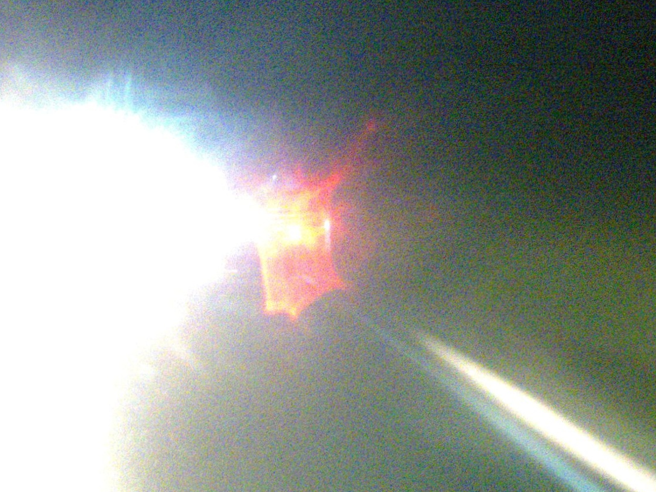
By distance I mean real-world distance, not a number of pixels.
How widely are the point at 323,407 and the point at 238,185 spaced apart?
12.3 m

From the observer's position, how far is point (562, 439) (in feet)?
40.0

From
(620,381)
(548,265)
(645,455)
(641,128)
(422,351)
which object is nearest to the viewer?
(645,455)

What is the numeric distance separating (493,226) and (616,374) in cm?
2061

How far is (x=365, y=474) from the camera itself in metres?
11.1

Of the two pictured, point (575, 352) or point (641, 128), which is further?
point (641, 128)

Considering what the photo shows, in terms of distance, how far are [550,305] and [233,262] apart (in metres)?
5.42

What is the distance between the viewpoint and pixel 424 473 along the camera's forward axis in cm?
1142

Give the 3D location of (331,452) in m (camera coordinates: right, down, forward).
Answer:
(0.02, 1.24, 12.26)

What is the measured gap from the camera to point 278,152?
26.9 metres

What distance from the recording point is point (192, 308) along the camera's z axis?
26.9m

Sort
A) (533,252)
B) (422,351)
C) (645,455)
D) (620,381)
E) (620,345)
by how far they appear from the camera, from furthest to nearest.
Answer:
(533,252) > (422,351) > (620,345) > (620,381) > (645,455)

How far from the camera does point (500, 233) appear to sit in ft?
108

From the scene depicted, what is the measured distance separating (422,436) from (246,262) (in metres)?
13.4

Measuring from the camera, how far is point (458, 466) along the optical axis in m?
11.7

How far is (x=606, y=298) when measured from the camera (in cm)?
2111

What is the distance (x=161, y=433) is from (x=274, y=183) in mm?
14262

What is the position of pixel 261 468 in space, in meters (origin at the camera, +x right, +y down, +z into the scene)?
(-0.37, 1.23, 11.37)

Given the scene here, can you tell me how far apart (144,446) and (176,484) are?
1.48 meters

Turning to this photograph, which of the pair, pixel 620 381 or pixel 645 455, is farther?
pixel 620 381

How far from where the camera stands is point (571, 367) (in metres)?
16.8

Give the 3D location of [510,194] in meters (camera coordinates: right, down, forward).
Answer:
(3.64, -1.01, 40.61)

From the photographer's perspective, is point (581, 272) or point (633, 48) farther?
point (633, 48)
